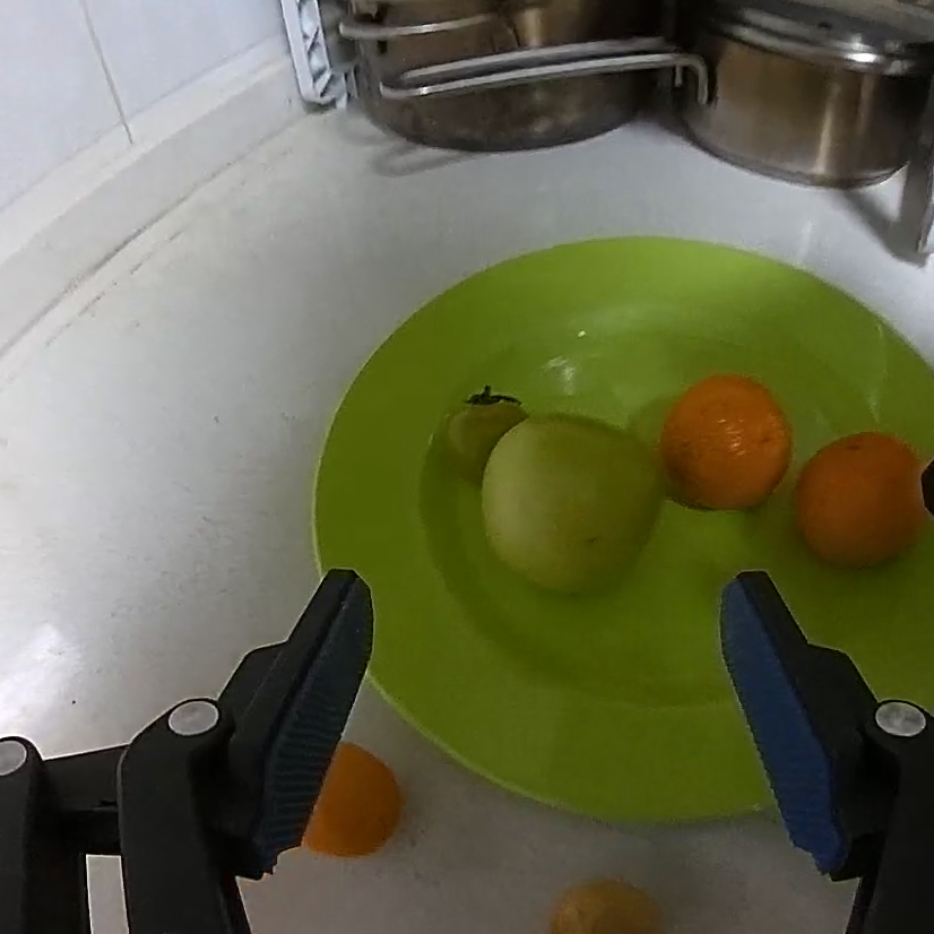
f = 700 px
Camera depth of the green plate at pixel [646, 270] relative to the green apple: farther.
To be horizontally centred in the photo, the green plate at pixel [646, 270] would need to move left.
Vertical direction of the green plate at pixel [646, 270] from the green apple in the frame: up
